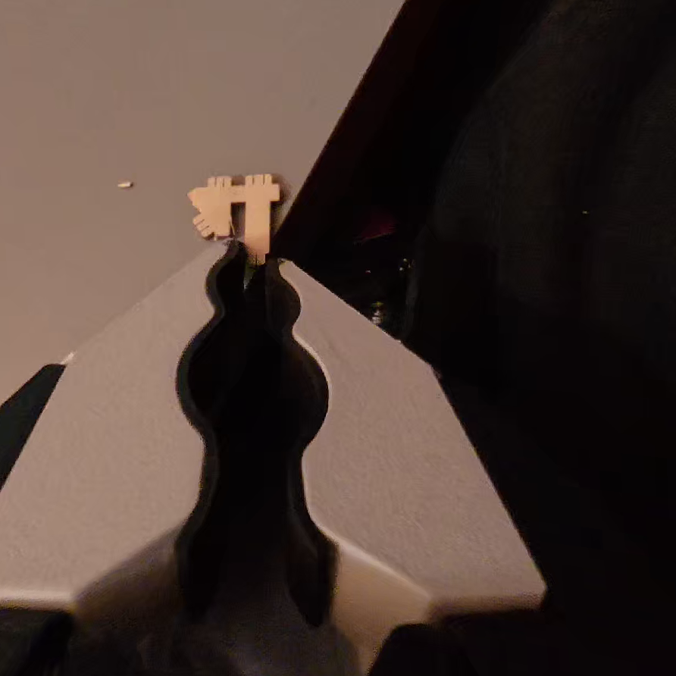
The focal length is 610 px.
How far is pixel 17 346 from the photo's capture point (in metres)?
0.15

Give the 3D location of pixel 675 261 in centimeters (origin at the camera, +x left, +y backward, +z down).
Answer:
(-6.7, -13.4, -1.6)

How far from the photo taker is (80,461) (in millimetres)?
77

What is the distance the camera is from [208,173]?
158 millimetres

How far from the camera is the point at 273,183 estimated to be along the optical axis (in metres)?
0.15

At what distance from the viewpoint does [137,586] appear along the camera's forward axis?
6.5cm

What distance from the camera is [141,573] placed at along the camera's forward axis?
65mm

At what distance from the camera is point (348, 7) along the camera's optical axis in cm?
16.5

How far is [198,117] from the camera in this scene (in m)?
0.16

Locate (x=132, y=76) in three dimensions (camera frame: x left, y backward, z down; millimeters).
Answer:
(60, -166, -75)

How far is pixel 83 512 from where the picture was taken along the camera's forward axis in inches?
2.78
